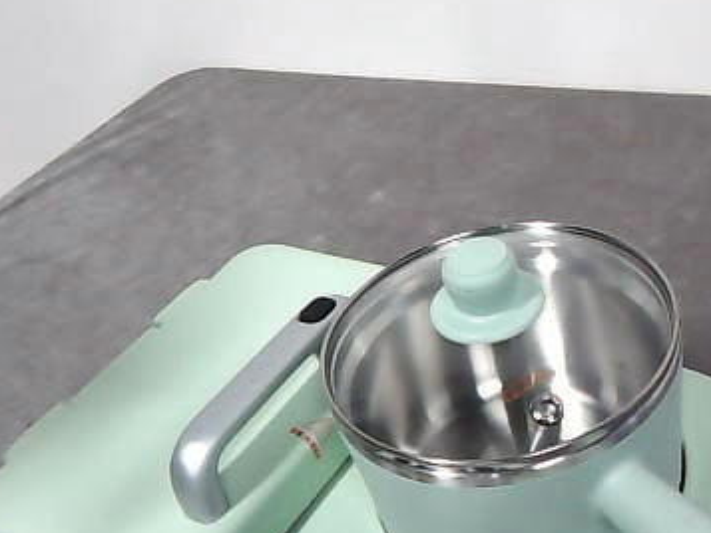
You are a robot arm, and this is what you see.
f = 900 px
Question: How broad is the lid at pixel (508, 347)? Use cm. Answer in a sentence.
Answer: The breadth of the lid at pixel (508, 347) is about 10.0 cm.

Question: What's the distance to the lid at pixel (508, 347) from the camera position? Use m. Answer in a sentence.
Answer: From the lens, the lid at pixel (508, 347) is about 0.378 m away.

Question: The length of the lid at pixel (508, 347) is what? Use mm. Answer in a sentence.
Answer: Based on the photo, the length of the lid at pixel (508, 347) is estimated at 151 mm.

